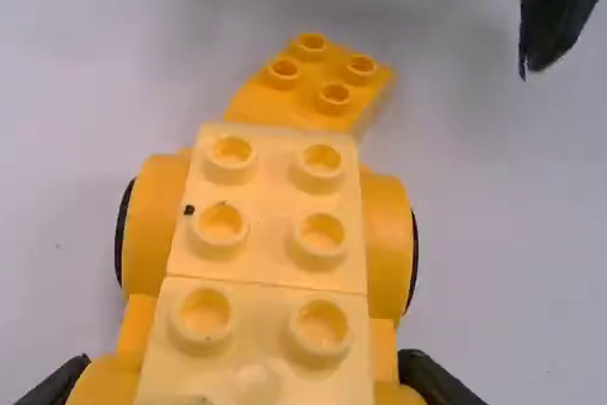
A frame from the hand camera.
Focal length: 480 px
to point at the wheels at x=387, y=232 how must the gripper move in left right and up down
2.6 cm right, then 2.9 cm up
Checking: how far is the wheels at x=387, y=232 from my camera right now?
roughly 8.9 cm
